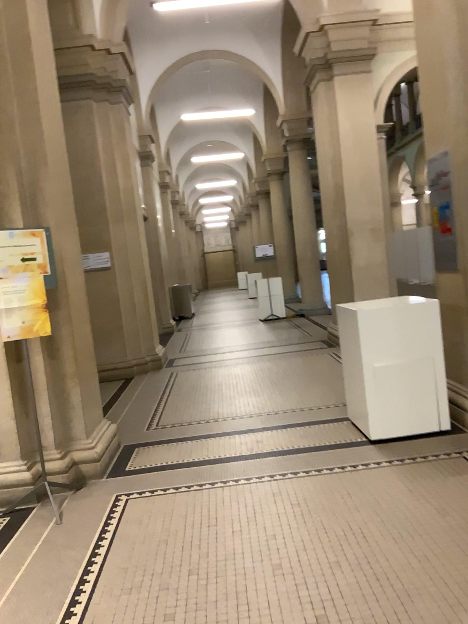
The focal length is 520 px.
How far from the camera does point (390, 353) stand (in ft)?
12.5

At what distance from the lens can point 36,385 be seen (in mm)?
3650

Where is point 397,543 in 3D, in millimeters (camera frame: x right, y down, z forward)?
(780, 1121, 2510)

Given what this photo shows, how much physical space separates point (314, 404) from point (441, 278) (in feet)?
5.28

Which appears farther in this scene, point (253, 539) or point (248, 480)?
point (248, 480)

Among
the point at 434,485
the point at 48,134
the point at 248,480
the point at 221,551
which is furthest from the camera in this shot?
the point at 48,134

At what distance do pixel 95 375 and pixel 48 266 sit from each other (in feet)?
3.26

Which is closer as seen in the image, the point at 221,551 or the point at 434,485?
the point at 221,551

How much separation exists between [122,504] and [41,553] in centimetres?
58

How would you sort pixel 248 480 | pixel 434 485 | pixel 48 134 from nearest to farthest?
pixel 434 485
pixel 248 480
pixel 48 134

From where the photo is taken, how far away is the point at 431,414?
3.87 meters

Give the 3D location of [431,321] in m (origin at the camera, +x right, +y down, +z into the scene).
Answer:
(1.43, 0.08, 3.81)

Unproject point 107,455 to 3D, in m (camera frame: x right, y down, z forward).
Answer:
(-0.96, 1.09, 3.92)

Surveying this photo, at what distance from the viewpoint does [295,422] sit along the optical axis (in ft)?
14.8

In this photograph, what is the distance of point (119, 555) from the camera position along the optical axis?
268 centimetres

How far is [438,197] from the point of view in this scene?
401 centimetres

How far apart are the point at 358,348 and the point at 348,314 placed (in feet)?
0.86

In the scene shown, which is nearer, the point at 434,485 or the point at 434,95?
the point at 434,485

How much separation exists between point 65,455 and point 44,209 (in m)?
1.75

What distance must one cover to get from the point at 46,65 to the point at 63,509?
3031 mm

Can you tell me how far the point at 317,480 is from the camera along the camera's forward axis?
131 inches

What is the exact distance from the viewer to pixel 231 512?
3014 millimetres

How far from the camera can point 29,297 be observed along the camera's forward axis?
335 centimetres
